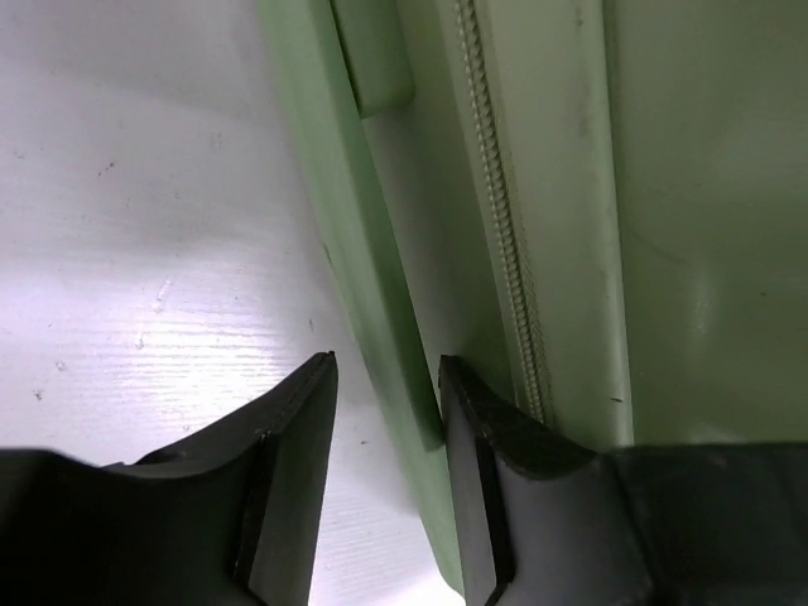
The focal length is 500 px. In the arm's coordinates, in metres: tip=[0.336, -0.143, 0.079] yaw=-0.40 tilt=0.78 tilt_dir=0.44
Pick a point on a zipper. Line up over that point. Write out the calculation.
Zipper: pixel (514, 265)
Going straight down, the gripper lands at: (388, 363)
Offset right in the picture ≈ 0.010 m
Offset up in the picture ≈ 0.037 m
Picture right, in the arm's axes = (cos(yaw), sin(yaw)) = (cos(-0.40), sin(-0.40)) = (0.921, -0.389)
Picture up, in the arm's axes = (-sin(yaw), cos(yaw)) = (0.389, 0.921)
Move = offset right × picture right + offset up × picture up = 0.010 × (0.921, -0.389) + 0.037 × (0.389, 0.921) = (0.024, 0.030) m
Goal = tip + move = (0.336, -0.143) + (0.024, 0.030) = (0.360, -0.113) m
Distance to move = √(0.024² + 0.030²) = 0.038 m
Lined up already (within 0.02 m)? 0.038 ≥ 0.02, so no
